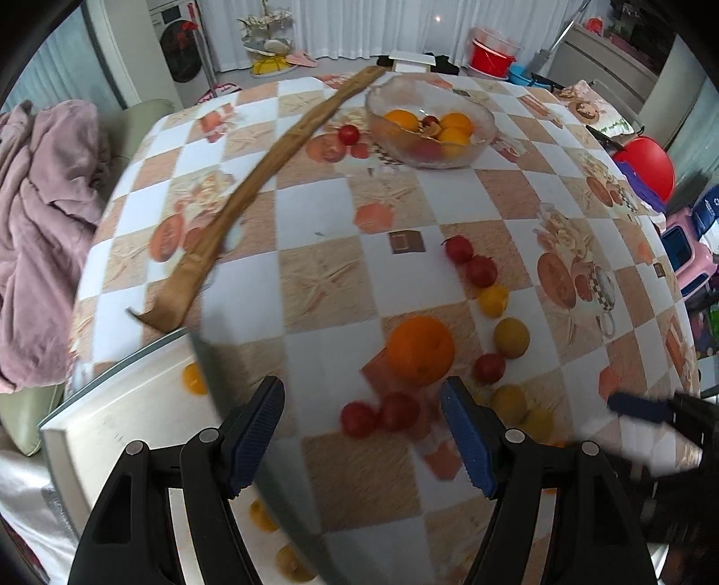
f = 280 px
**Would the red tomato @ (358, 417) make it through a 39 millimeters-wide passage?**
Yes.

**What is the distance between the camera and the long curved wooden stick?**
175 millimeters.

